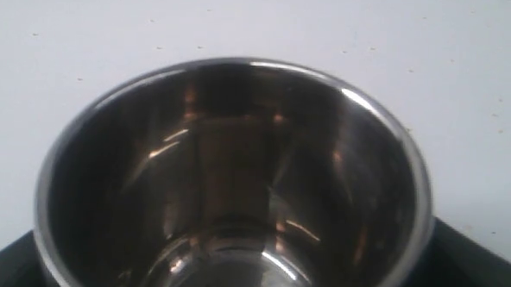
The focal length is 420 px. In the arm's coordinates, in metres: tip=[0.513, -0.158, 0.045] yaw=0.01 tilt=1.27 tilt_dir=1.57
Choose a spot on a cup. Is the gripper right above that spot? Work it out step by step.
Cup: at (235, 205)
Going straight down, the gripper lands at: (235, 267)
Error right in the picture ≈ -0.001 m
Error up in the picture ≈ 0.008 m
Picture right, in the arm's axes = (cos(yaw), sin(yaw)) = (cos(0.01), sin(0.01)) = (1.000, 0.010)
Picture up, in the arm's axes = (-sin(yaw), cos(yaw)) = (-0.010, 1.000)
Move = error right × picture right + error up × picture up = -0.001 × (1.000, 0.010) + 0.008 × (-0.010, 1.000) = (-0.001, 0.008) m
Target = tip + move = (0.513, -0.158) + (-0.001, 0.008) = (0.512, -0.150) m
Length of the move = √((-0.001)² + 0.008²) = 0.008 m
Lined up (within 0.02 m)? 0.008 < 0.02, so yes
